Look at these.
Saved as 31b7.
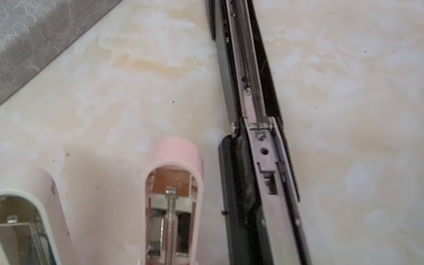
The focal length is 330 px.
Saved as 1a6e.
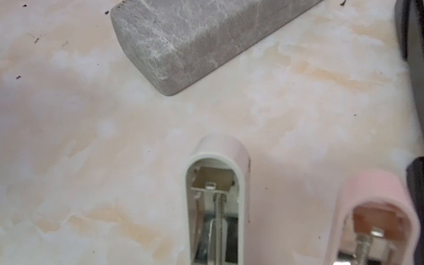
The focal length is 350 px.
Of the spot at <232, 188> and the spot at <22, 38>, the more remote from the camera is the spot at <22, 38>.
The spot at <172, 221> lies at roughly 7.0 inches from the camera.
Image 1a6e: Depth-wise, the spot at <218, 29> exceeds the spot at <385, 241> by 4.3 inches.
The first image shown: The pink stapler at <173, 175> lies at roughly 4.3 inches from the camera.
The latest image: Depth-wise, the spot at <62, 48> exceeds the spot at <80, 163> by 2.7 inches.
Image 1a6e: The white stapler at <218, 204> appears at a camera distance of 4.6 inches.
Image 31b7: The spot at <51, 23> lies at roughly 7.7 inches from the camera.
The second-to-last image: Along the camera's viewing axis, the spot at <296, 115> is 8.3 inches out.
